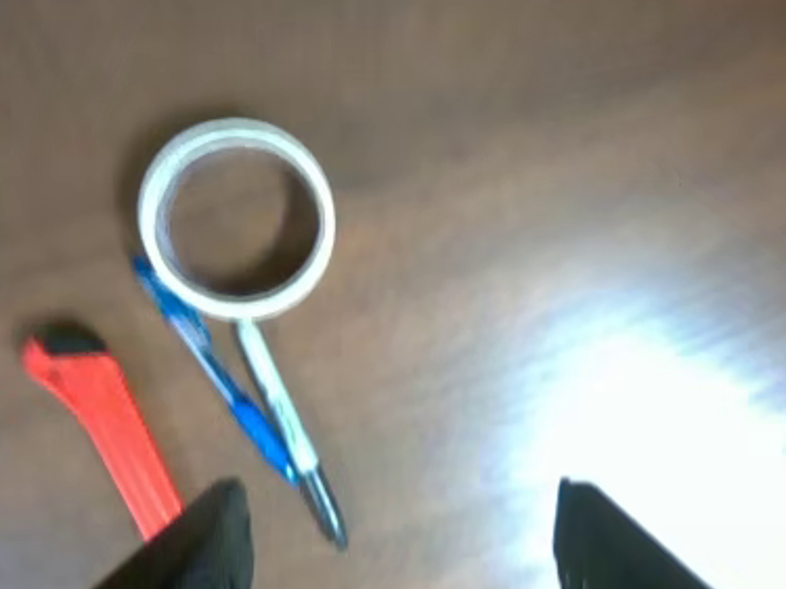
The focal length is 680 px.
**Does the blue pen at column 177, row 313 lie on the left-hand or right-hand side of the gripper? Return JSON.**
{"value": "left"}

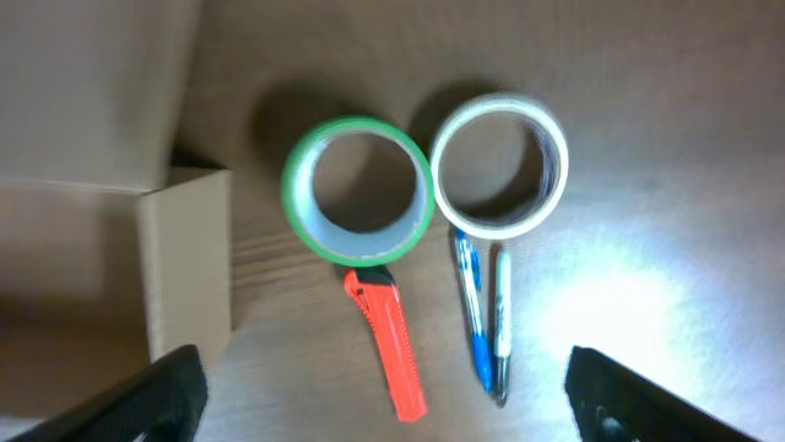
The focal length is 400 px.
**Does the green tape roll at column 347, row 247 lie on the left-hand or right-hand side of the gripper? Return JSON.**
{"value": "left"}

